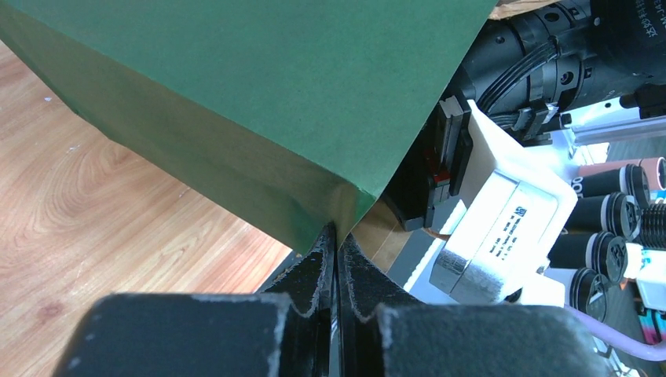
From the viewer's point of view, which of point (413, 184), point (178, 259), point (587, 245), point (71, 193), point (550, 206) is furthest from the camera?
point (587, 245)

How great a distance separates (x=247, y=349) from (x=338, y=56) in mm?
110

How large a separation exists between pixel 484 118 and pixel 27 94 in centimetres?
31.7

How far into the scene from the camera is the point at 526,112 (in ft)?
0.532

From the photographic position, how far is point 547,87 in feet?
0.513

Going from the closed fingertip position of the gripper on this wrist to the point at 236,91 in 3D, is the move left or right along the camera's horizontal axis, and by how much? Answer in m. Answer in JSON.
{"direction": "left", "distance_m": 0.036}

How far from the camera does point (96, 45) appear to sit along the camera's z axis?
13.5cm

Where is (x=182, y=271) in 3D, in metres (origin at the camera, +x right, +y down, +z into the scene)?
(-0.141, 0.072, 0.305)

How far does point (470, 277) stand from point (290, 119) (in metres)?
0.081

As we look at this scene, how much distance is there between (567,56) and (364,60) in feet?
0.327

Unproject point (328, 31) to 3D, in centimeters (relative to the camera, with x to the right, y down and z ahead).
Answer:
(-0.4, -5.9, 12.4)

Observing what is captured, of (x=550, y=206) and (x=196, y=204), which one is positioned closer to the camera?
(x=550, y=206)

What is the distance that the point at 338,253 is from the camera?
0.111 m

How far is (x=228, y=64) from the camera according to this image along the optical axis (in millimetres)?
126

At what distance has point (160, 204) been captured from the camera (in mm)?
297

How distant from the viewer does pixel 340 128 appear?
0.374 ft

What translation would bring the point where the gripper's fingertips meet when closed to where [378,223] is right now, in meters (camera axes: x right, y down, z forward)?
(0.025, 0.002, 0.055)

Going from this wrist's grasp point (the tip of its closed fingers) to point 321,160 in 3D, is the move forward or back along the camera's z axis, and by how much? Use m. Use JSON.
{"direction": "back", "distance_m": 0.038}

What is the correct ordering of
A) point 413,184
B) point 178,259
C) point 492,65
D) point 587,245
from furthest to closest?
point 587,245 → point 178,259 → point 413,184 → point 492,65

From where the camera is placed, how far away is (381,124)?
0.113 m

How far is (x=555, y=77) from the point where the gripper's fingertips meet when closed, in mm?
122

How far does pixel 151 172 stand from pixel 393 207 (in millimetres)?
220

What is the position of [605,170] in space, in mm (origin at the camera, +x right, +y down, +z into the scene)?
(528, -43, 666)

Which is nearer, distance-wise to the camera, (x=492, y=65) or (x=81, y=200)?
(x=492, y=65)

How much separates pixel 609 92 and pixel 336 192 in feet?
0.477

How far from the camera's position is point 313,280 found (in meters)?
0.086

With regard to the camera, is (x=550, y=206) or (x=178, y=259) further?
(x=178, y=259)
